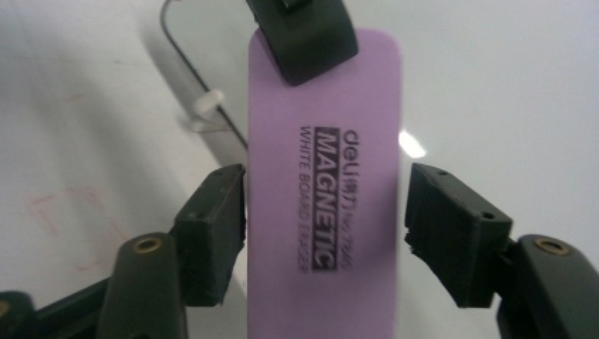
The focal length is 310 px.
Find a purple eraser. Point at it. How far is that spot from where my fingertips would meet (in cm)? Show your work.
Where the fingertips would meet: pixel (323, 187), depth: about 11.2 cm
Purple eraser: pixel (322, 167), depth: about 8.9 cm
Forward = object depth - fingertip depth = 8.9 - 11.2 = -2.3 cm
Right of the fingertips: about -0.2 cm
Down from the fingertips: about -0.7 cm
Total distance = sqrt(forward^2 + right^2 + down^2) = sqrt((-2.3)^2 + (-0.2)^2 + (-0.7)^2) = 2.4 cm
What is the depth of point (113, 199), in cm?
16.7
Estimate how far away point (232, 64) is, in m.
0.23
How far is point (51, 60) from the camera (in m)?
0.21
